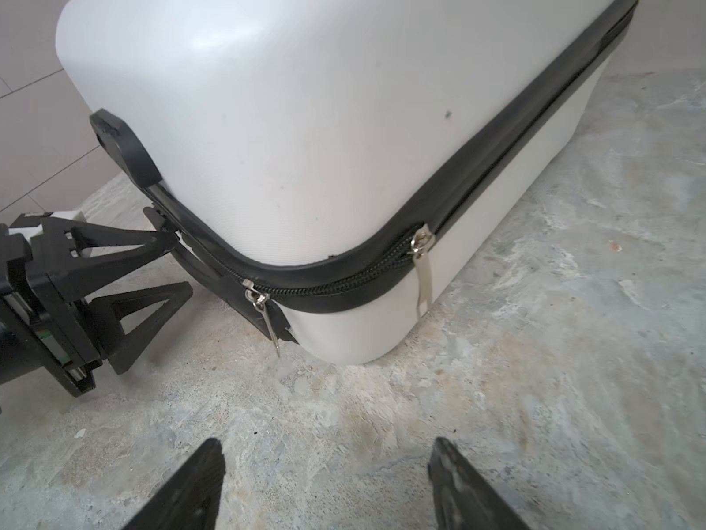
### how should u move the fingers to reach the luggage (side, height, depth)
Right: 0.7 cm; up: 8.4 cm; forward: 4.0 cm

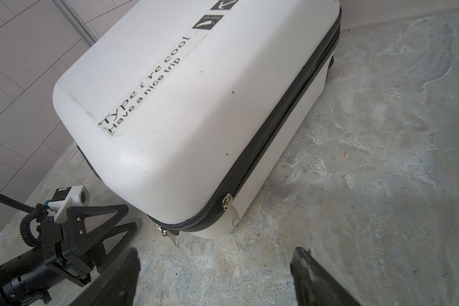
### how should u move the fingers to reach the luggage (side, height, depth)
Left: 1.9 cm; up: 5.1 cm; forward: 8.9 cm

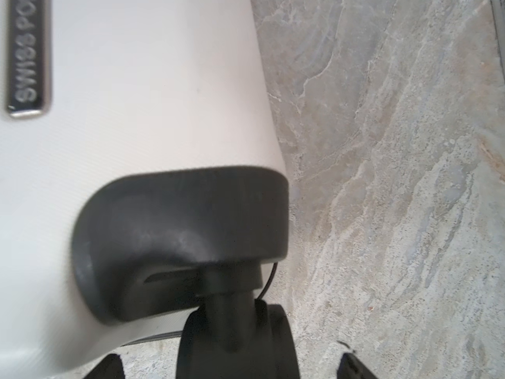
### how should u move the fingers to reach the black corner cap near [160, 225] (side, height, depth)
Left: 1.8 cm; up: 4.9 cm; forward: 1.0 cm

